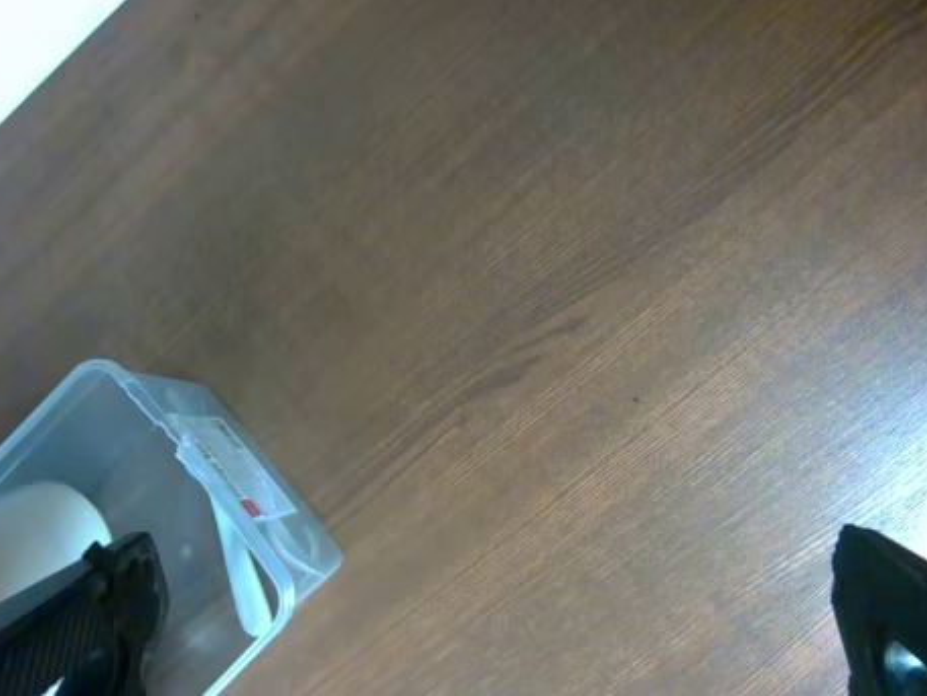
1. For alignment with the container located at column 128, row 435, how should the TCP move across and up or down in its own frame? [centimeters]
24.7 left and 18.5 down
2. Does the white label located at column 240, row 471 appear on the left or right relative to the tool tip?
left
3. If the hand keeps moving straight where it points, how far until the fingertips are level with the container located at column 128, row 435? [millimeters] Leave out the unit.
310
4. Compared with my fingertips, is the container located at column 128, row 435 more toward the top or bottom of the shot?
top
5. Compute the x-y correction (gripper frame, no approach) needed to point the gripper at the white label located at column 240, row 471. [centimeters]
14.2 left and 16.4 down
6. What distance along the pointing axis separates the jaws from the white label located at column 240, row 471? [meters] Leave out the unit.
0.241
